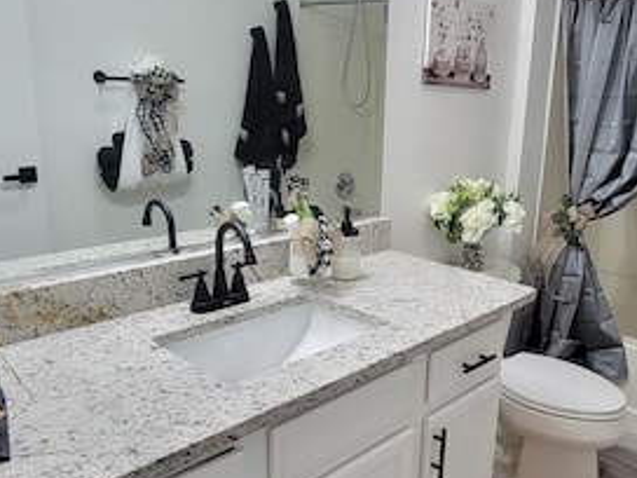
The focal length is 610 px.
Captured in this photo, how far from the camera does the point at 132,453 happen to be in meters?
0.90

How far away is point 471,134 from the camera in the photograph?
7.26 ft

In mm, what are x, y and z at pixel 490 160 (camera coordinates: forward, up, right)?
(2326, 308, 684)

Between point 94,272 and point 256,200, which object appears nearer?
point 94,272

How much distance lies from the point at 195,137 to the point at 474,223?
0.93 meters

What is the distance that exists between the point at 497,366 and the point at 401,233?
0.63 m

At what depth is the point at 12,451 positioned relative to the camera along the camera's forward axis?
2.98ft

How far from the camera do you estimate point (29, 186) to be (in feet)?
4.75

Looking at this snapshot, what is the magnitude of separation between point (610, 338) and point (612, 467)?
0.48m

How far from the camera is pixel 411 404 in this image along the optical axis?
1.33m

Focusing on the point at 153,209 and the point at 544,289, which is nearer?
the point at 153,209

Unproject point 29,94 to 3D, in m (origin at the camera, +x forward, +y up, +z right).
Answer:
(1.43, 0.32, -0.62)

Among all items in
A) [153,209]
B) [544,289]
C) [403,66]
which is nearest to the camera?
[153,209]

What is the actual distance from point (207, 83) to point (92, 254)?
54cm

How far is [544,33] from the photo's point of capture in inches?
89.7

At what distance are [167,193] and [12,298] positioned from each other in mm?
476

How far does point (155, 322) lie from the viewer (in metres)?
1.39

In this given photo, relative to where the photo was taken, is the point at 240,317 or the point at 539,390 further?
the point at 539,390

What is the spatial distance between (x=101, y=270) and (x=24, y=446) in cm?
54

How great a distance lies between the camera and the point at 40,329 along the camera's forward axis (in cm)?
132

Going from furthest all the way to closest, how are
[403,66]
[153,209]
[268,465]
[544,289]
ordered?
[544,289], [403,66], [153,209], [268,465]

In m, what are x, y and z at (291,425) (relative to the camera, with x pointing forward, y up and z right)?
(1.08, -0.33, -0.04)

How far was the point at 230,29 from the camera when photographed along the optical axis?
1680 millimetres
